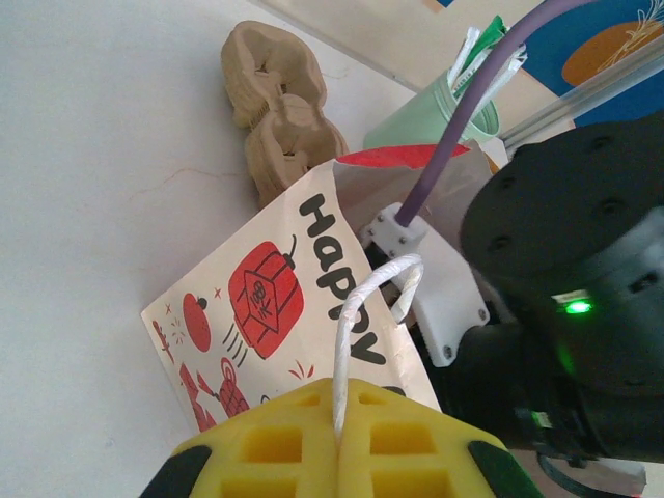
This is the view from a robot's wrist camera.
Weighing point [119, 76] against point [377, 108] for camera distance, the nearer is point [119, 76].
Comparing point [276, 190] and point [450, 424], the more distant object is point [276, 190].
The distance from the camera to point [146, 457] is 0.303 metres.
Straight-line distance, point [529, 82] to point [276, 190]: 0.679 metres.
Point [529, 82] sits 0.813 metres from the camera.
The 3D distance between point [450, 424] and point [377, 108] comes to 0.641 metres.
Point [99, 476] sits 0.283 metres from the camera.
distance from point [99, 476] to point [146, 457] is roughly 0.032 metres
